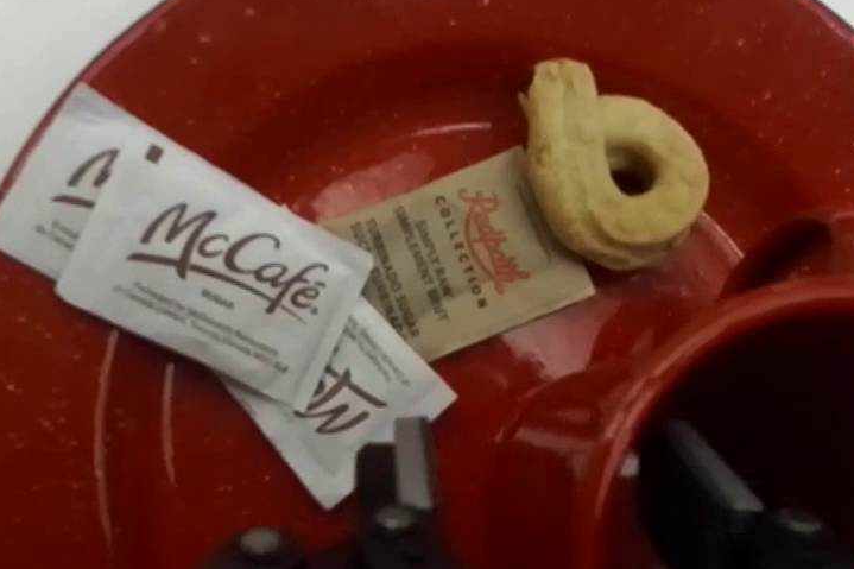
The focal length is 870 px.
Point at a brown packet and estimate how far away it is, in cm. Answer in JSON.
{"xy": [466, 252], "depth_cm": 22.5}
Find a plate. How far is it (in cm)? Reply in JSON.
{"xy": [25, 429], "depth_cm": 20.5}
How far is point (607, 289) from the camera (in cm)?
22.9
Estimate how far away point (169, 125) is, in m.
0.21
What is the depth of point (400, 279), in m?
0.23
